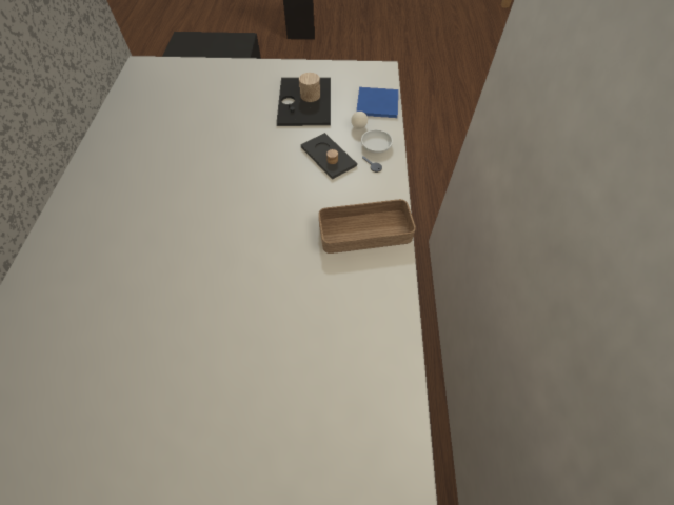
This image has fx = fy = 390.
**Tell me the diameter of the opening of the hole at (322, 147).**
3.4 centimetres

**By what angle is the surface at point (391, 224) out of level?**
0 deg

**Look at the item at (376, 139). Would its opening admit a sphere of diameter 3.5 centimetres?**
Yes

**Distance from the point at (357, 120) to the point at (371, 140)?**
5.6 centimetres

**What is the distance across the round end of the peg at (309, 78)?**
5.0 centimetres

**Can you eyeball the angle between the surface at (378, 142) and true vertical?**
89 deg

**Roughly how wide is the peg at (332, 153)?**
2.4 centimetres

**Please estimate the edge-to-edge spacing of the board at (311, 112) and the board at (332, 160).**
3.5 centimetres

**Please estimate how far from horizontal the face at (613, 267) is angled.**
90 deg

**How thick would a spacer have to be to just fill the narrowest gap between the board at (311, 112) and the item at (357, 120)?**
4.9 centimetres

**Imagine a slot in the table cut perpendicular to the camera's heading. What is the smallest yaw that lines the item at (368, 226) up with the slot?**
9 deg

